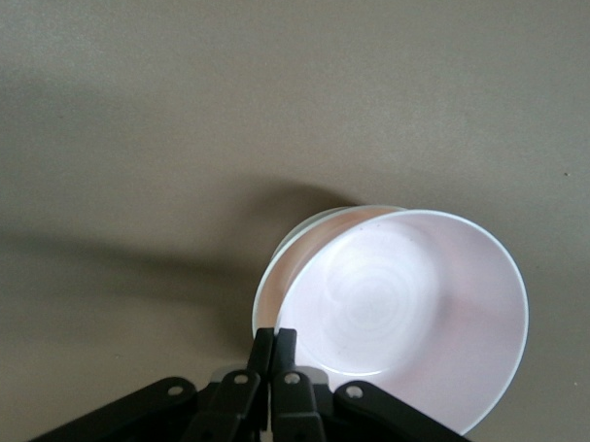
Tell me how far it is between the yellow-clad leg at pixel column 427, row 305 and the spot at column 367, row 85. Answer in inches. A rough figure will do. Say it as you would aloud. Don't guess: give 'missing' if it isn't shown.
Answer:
missing
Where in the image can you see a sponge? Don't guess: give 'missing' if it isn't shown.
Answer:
missing
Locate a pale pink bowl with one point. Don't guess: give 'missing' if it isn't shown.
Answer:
column 413, row 308
